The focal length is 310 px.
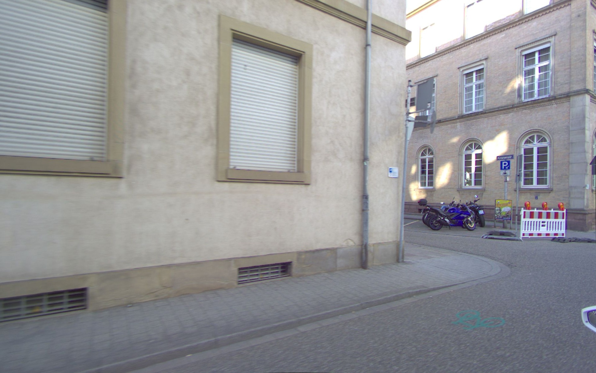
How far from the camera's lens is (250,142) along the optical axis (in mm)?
5039

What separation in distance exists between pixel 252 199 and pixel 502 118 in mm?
16431

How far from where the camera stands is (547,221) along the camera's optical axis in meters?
14.3

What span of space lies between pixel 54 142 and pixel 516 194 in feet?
60.2

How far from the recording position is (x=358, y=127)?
6.15m

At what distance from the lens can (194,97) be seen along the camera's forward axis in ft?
14.4

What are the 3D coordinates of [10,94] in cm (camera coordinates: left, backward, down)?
(327, -345, -102)

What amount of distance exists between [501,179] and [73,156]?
15571 millimetres

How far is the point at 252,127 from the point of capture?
5.07 meters

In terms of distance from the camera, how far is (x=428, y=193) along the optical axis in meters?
19.8

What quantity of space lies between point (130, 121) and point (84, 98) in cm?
60

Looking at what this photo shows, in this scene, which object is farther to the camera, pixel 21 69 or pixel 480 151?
pixel 480 151

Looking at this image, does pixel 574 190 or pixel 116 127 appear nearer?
pixel 116 127

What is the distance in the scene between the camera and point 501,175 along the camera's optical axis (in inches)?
542

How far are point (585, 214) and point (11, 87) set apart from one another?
62.5 ft

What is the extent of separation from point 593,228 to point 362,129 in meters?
13.6

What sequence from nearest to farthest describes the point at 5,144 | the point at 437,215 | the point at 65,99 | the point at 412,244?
the point at 5,144 < the point at 65,99 < the point at 412,244 < the point at 437,215

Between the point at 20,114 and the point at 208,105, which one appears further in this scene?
the point at 208,105

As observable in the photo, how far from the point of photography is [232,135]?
4860mm

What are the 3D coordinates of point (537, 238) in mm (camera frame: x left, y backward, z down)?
(-8251, -10627, 1662)

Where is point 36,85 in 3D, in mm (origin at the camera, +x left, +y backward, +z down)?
(3068, -3548, -1158)

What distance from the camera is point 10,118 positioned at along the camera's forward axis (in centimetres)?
344

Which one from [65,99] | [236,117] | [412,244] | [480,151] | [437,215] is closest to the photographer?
[65,99]
